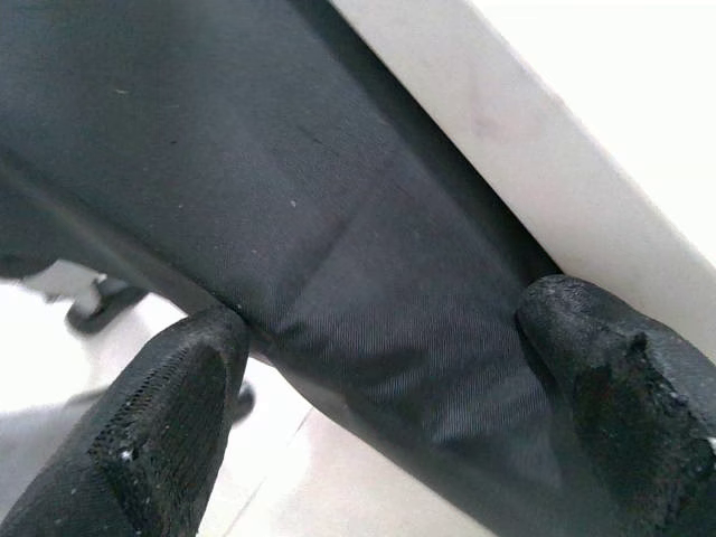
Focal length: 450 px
The distance from the camera to the surface at <191, 374> is 74 mm.
Measured from the camera, the farther of the surface at <266, 462> and the surface at <166, 143> is the surface at <266, 462>.
As the crow flies, the surface at <535, 408> to the surface at <166, 143> is 106 mm.
Straight-line distance, the surface at <324, 378> to the surface at <636, 253>: 68 mm.
Out of the surface at <636, 253> and the surface at <94, 81>, the one further from the camera is the surface at <94, 81>.
The direct distance between the surface at <94, 81> and the surface at <266, 462> works out to 597 mm.
